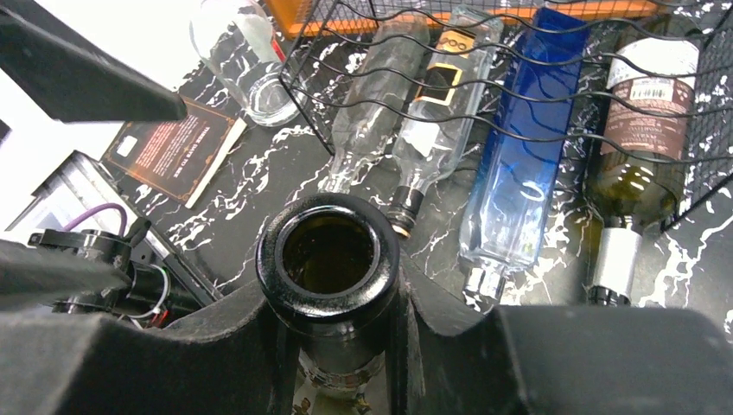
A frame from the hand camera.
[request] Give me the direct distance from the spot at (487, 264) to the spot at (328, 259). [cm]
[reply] 26 cm
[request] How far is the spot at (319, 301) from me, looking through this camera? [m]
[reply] 0.07 m
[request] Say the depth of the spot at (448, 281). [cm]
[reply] 39 cm
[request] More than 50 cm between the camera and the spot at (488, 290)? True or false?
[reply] False
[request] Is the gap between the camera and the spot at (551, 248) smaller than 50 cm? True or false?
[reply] True
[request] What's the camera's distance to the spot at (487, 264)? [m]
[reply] 0.33 m
